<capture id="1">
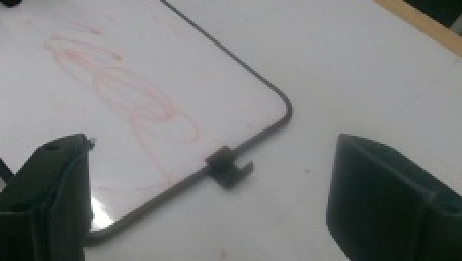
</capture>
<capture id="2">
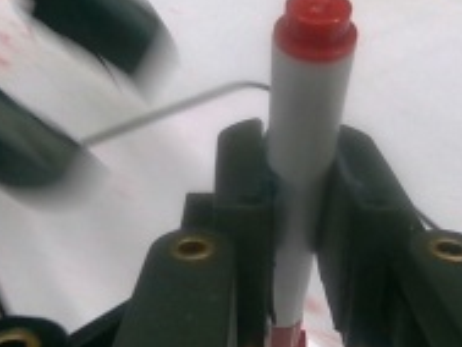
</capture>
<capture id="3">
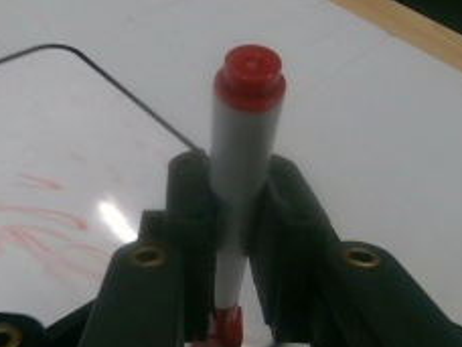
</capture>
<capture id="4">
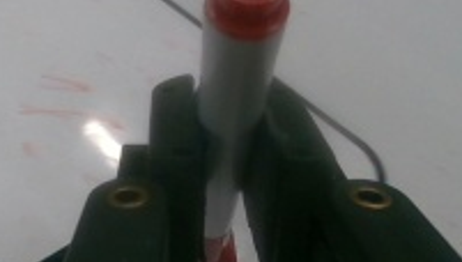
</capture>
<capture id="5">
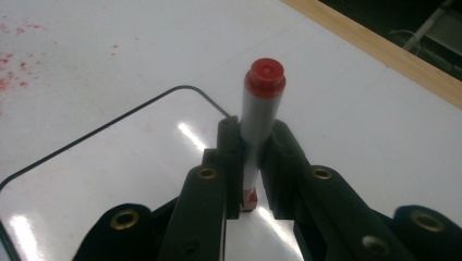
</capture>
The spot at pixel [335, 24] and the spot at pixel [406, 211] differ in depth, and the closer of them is the spot at pixel [406, 211].
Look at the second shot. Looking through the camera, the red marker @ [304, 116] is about 3.2 inches away.
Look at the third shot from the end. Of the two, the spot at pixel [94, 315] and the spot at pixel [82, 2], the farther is the spot at pixel [82, 2].
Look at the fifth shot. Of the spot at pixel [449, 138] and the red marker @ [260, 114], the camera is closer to the red marker @ [260, 114].
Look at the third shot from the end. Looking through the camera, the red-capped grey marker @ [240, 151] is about 3.2 inches away.
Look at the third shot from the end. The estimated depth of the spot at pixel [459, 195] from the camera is 9.3 inches.
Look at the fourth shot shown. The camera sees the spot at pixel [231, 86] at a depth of 3.2 inches.
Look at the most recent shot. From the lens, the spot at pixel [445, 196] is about 7.4 inches away.
